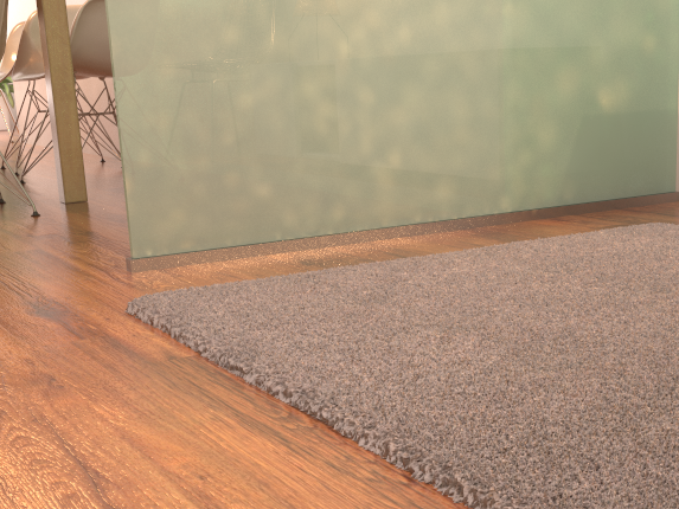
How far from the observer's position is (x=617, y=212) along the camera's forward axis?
2763 millimetres

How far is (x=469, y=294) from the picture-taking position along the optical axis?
1.73m

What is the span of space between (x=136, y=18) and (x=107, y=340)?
2.64 feet

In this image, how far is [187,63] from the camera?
2.22 m

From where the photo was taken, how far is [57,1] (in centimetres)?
349

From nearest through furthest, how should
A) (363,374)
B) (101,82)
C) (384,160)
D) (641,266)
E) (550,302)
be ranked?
(363,374), (550,302), (641,266), (384,160), (101,82)

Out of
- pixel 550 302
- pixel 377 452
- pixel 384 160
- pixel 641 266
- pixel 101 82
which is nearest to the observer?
pixel 377 452

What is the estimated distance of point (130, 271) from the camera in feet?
7.24

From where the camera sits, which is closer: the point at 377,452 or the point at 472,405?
the point at 377,452

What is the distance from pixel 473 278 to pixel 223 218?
0.67 metres

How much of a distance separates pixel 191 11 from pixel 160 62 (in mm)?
124

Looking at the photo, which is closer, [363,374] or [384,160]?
[363,374]

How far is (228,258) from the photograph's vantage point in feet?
7.55

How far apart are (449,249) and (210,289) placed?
642 millimetres

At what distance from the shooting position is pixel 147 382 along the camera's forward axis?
138 centimetres

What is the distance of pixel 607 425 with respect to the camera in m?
1.06

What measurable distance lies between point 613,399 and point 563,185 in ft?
5.45

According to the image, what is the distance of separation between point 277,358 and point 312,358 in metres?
0.05

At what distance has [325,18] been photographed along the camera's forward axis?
92.7 inches

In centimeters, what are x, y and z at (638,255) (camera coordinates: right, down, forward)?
(58, 0, 201)

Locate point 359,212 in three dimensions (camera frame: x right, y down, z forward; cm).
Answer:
(5, -10, 245)

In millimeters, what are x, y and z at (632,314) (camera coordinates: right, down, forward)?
(434, 88, 1528)
